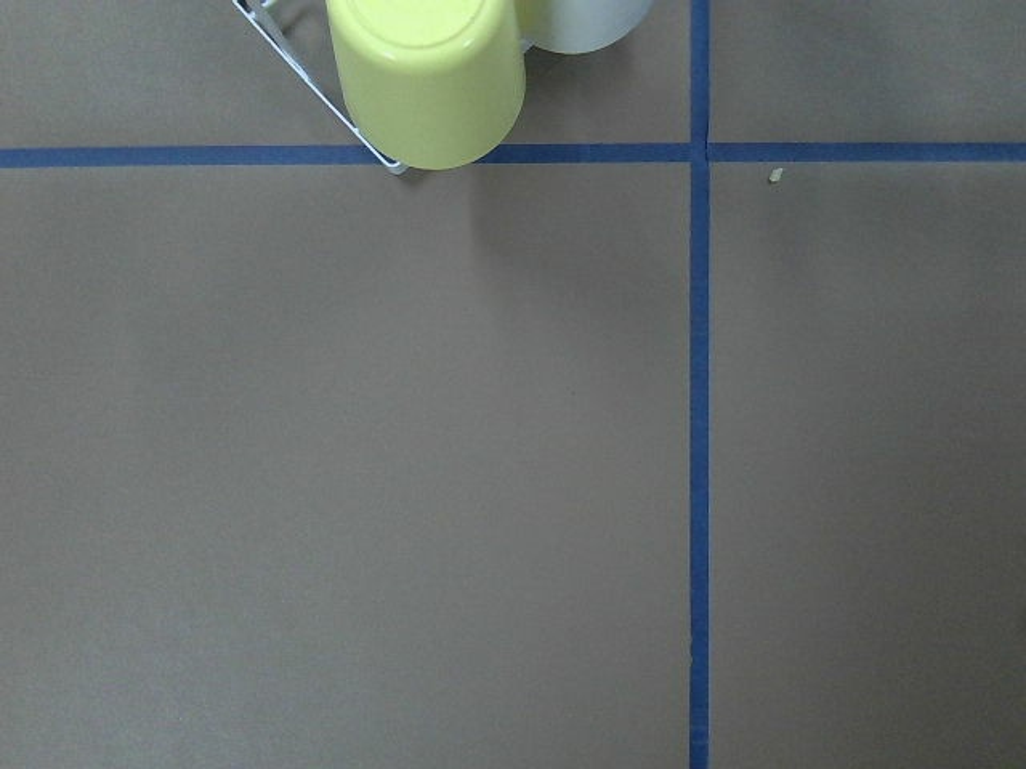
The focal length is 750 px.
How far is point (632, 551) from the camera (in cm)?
39.3
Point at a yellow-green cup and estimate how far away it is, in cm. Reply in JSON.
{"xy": [428, 71], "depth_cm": 23.3}
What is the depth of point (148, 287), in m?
0.390
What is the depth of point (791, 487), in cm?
39.1
